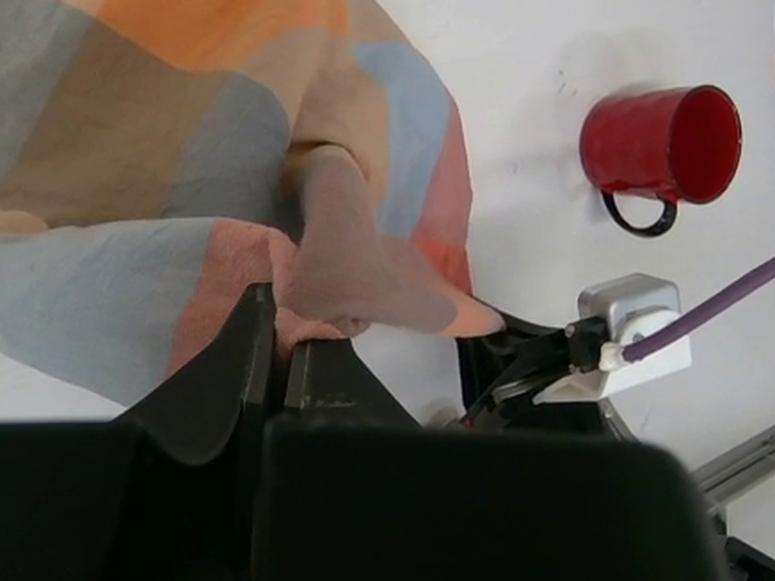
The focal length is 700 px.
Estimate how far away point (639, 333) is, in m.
0.313
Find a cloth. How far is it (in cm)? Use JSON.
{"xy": [141, 128], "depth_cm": 31.6}
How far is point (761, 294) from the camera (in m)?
0.719
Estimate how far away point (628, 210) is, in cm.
60.9
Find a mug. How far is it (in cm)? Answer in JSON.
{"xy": [669, 146], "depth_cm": 49.8}
